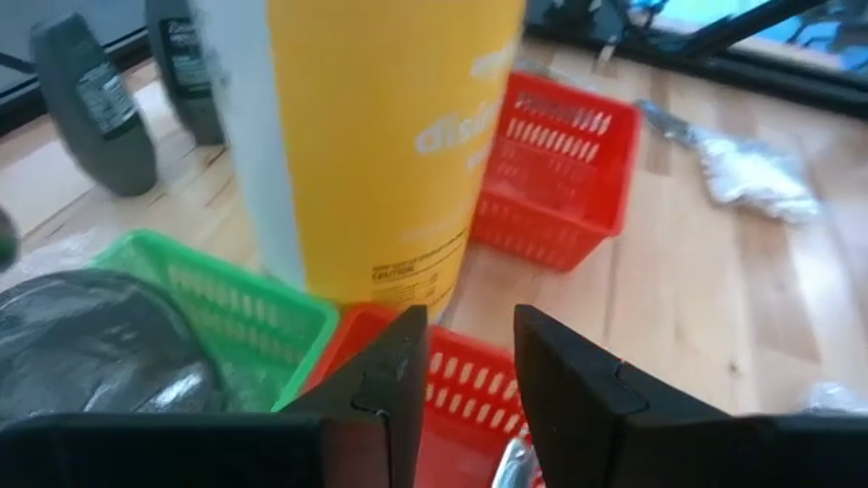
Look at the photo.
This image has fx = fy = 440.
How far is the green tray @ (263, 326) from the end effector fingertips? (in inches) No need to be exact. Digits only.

6

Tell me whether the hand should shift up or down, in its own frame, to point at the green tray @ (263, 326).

down

